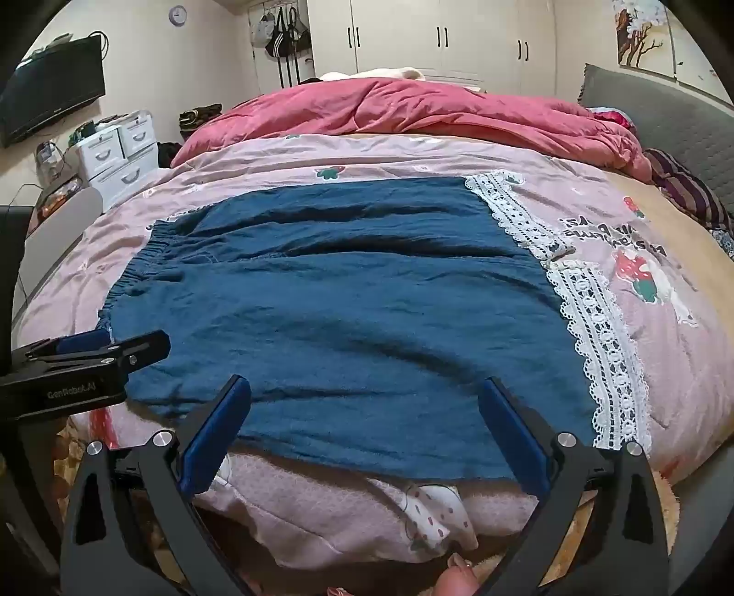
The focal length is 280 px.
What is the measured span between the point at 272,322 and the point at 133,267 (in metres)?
0.228

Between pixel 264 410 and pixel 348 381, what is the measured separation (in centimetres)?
5.4

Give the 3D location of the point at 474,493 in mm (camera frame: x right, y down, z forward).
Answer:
(61, 108, 122)

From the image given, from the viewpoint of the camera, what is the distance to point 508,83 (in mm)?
1813

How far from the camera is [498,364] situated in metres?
0.160

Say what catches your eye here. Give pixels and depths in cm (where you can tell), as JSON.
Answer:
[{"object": "grey headboard", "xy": [665, 114]}, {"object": "wall TV", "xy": [51, 87]}, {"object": "red quilt", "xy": [413, 110], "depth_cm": 69.6}]

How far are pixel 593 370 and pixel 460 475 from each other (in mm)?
126

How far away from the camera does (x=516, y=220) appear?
308 millimetres

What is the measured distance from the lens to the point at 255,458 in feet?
0.468

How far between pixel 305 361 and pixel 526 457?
0.443ft

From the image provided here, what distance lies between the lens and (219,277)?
241 millimetres

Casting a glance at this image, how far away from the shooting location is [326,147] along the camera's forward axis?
0.547 metres

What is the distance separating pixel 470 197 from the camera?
0.362 meters

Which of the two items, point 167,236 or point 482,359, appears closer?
point 482,359

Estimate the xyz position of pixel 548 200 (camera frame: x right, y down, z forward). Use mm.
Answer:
(279, -154, 341)

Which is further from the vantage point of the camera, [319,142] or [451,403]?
[319,142]

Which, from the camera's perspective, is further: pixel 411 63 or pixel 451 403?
pixel 411 63

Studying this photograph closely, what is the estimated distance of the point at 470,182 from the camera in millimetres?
384
